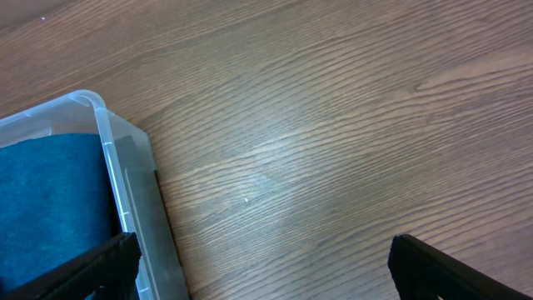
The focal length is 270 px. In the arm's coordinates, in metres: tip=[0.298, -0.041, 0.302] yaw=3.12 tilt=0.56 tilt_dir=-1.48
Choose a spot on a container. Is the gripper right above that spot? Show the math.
Container: at (75, 113)
Where the gripper would land: (279, 199)
Gap right in the image ~ -0.265 m
Gap up in the image ~ 0.112 m
Image right, in the arm's axes = (cos(yaw), sin(yaw)) = (cos(3.12), sin(3.12)) = (-1.000, 0.022)
Image up, in the arm's axes = (-sin(yaw), cos(yaw)) = (-0.022, -1.000)
Move = gap right * image right + gap up * image up = -0.265 * (-1.000, 0.022) + 0.112 * (-0.022, -1.000) = (0.263, -0.118) m
New position = tip + move = (0.298, -0.041) + (0.263, -0.118) = (0.561, -0.159) m
Distance to move = sqrt(0.263**2 + (-0.118)**2) = 0.288 m
Lined up (within 0.02 m)? 0.288 >= 0.02, so no
